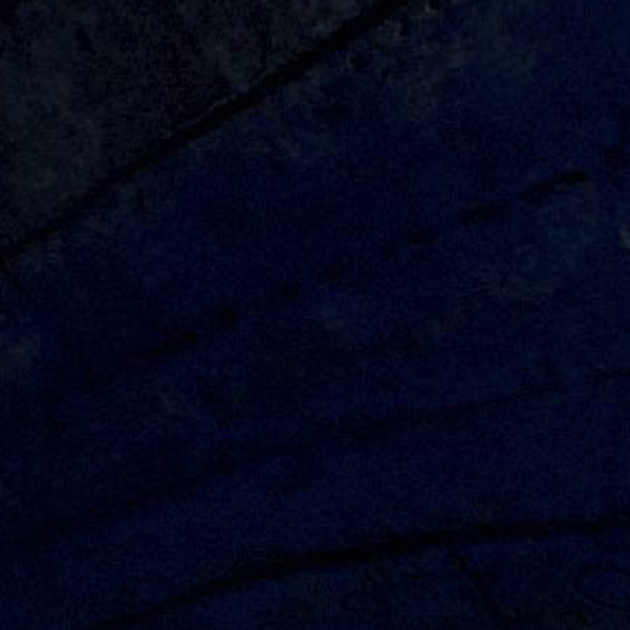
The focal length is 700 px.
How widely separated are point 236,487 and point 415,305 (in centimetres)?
73

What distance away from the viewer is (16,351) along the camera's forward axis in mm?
1699

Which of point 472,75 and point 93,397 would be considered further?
point 93,397

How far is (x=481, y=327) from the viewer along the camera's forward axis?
1165 mm

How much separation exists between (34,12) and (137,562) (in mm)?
1374

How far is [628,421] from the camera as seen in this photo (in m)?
1.14

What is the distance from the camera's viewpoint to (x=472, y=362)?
4.00ft

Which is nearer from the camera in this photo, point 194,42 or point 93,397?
point 194,42

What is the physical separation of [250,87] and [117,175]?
365 mm

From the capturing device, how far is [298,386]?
1.46 metres

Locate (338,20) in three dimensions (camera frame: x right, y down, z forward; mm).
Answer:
(34, -420, 958)

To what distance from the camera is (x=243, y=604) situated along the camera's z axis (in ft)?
6.35

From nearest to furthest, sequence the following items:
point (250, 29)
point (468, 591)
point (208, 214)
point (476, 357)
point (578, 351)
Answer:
point (250, 29) < point (578, 351) < point (476, 357) < point (208, 214) < point (468, 591)

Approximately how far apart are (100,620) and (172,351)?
0.99m

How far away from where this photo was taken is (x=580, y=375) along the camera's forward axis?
1130 millimetres

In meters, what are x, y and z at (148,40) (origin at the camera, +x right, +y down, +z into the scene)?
(-0.27, -0.45, 1.13)

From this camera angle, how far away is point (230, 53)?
3.53ft

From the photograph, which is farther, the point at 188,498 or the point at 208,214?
the point at 188,498

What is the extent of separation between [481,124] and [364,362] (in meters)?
0.54

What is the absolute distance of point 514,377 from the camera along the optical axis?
1197 mm

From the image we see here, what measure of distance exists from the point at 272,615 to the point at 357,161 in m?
1.32

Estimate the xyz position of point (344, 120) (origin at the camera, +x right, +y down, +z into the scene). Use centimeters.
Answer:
(5, -30, 105)

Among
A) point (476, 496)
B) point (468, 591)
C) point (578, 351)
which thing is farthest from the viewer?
point (468, 591)
